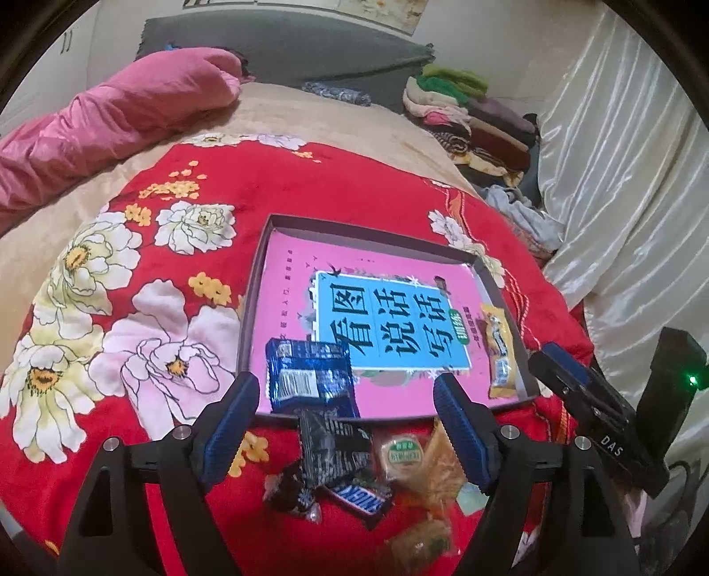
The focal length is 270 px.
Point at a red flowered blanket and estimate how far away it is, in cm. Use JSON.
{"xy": [129, 343], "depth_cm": 18.6}
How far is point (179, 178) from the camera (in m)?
0.337
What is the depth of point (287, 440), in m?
0.175
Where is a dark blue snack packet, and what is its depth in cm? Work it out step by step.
Position in the image: (309, 375)
Endpoints: (267, 375), (353, 381)
Span in the image = √((353 − 267)² + (381 − 375)²) = 86 px
Actual span ≈ 6.6 cm
Depth = focal length × actual span / span in the image = 270 × 6.6 / 86 = 20.7 cm
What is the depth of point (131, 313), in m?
0.198
